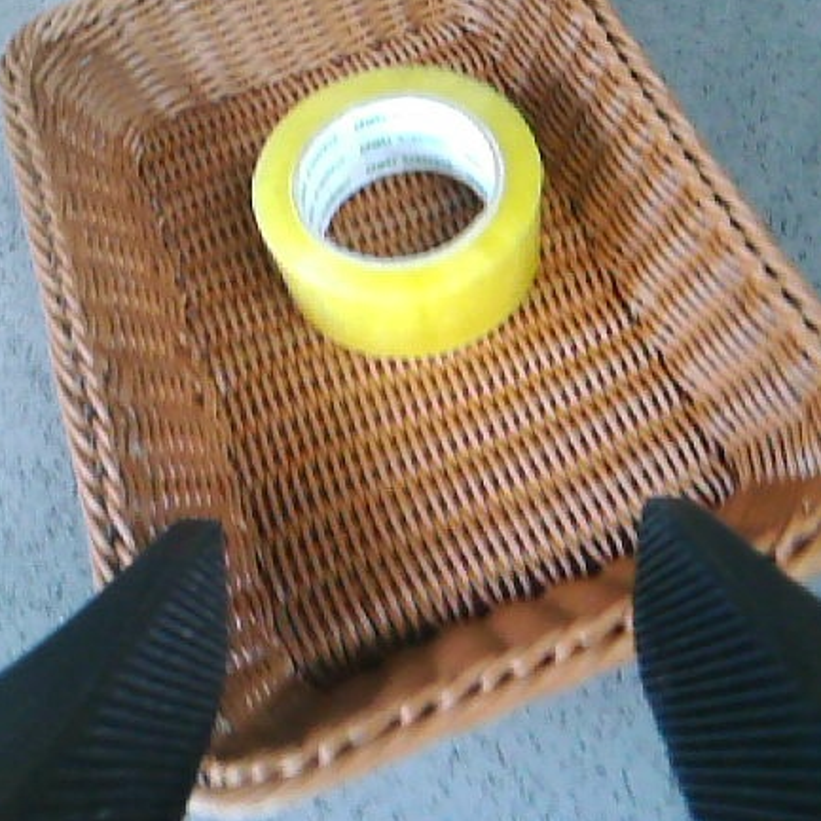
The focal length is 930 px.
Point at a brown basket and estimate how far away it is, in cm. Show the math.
Location: (425, 514)
Edge pixels: (73, 451), (717, 169)
Size in the image = sqrt((717 - 73)^2 + (451 - 169)^2) = 703 px
Actual size ≈ 24.0 cm
Depth = focal length * actual size / size in the image = 930 * 24.0 / 703 = 31.7 cm
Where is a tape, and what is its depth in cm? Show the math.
Location: (374, 126)
Edge pixels: (397, 69), (397, 355)
Size in the image = 355 - 69 = 286 px
Actual size ≈ 11.5 cm
Depth = focal length * actual size / size in the image = 930 * 11.5 / 286 = 37.4 cm
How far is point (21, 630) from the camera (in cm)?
34.5
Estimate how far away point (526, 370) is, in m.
0.362
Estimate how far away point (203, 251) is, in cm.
40.2
